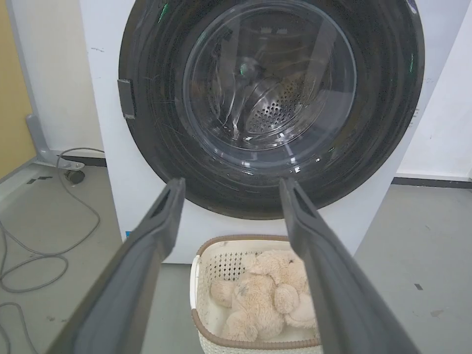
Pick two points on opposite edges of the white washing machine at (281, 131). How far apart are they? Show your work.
Actual size ≈ 60.5 cm
Edges: (101, 131), (414, 131)
Apparent size = 414 - 101 = 313 px
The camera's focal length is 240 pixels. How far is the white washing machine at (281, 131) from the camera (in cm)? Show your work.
Distance from the camera = focal length * actual size / apparent size = 240 * 60.5 / 313 = 46.4 cm
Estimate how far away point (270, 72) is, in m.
0.45
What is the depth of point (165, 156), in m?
0.45
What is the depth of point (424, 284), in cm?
68.3
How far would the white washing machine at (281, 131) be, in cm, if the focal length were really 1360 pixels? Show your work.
Distance from the camera = focal length * actual size / apparent size = 1360 * 60.5 / 313 = 262.9 cm
